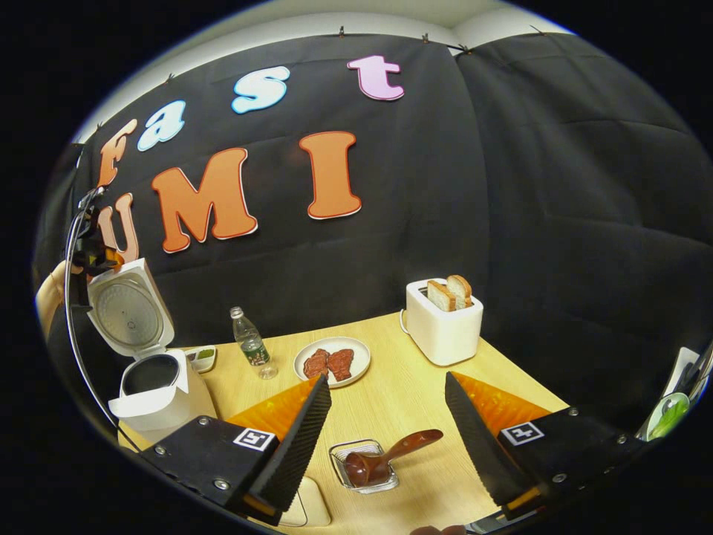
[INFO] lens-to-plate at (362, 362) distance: 21.5 inches.
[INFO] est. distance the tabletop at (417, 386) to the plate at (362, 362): 6.4 inches.
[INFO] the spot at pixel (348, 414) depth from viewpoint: 15.3 inches.
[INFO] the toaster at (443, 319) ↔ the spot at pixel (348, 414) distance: 11.6 inches.
